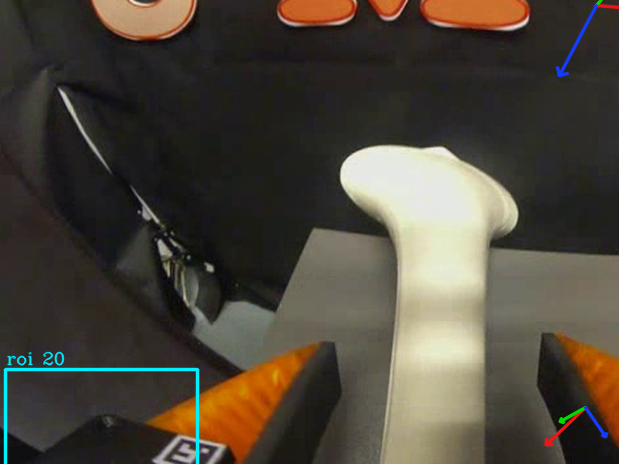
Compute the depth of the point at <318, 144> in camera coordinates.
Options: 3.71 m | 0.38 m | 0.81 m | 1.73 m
0.81 m
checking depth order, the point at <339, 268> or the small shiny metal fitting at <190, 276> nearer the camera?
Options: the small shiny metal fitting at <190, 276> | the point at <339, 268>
the point at <339, 268>
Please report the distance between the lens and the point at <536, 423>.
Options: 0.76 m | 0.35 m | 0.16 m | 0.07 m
0.16 m
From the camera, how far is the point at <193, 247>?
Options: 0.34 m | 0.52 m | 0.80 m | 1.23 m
1.23 m
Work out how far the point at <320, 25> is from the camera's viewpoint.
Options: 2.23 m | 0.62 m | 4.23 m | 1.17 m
0.62 m
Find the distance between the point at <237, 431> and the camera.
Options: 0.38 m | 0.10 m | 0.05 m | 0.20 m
0.10 m
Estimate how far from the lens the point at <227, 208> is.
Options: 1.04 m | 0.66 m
1.04 m
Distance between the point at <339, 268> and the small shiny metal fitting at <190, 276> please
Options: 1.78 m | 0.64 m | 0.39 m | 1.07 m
1.07 m
